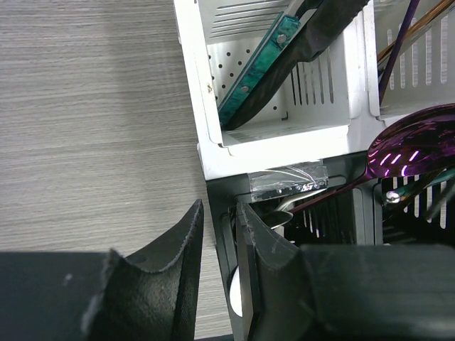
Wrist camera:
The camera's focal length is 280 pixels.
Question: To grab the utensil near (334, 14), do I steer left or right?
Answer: right

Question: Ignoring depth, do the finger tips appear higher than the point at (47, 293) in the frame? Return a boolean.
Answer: true

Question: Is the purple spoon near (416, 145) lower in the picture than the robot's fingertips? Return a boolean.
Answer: false

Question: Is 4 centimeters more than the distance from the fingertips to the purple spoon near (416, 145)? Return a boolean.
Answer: false

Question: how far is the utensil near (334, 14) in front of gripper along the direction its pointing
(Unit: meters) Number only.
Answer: 0.080

